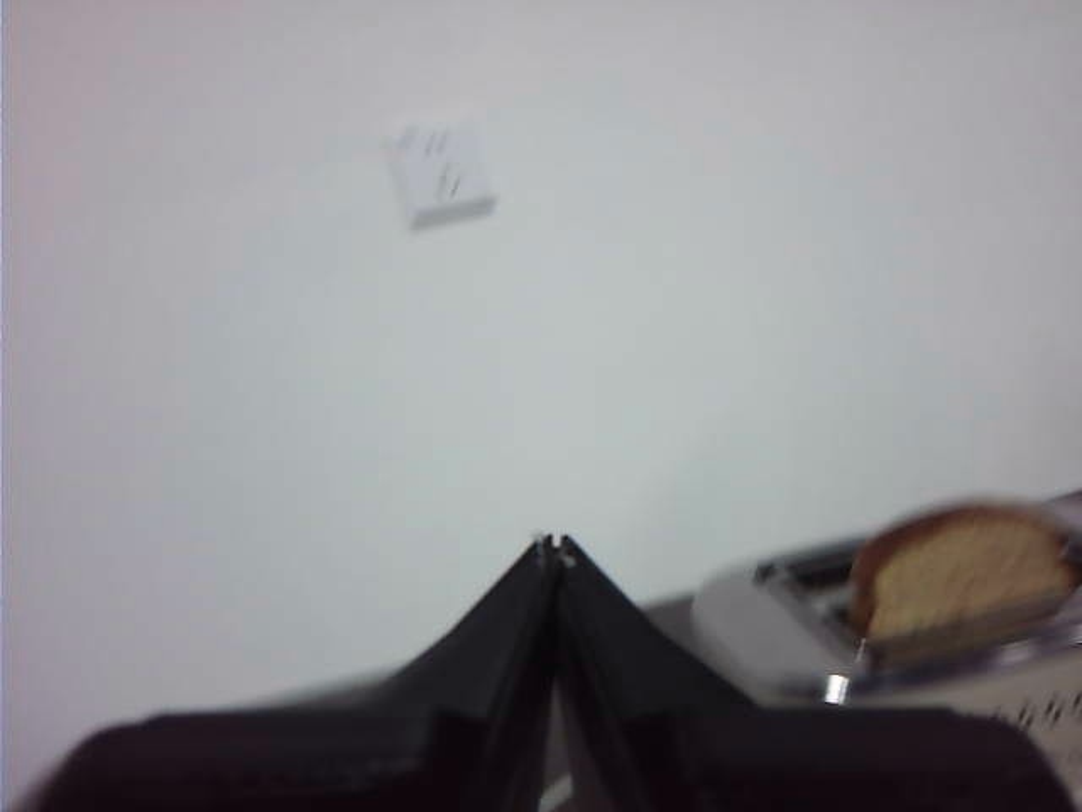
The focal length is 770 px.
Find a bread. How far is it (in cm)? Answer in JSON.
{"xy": [956, 565], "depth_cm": 35.3}
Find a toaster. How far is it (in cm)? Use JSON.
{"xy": [771, 630], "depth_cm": 39.1}
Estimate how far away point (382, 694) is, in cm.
8.1
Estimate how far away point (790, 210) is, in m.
0.80
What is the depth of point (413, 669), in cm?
8.7
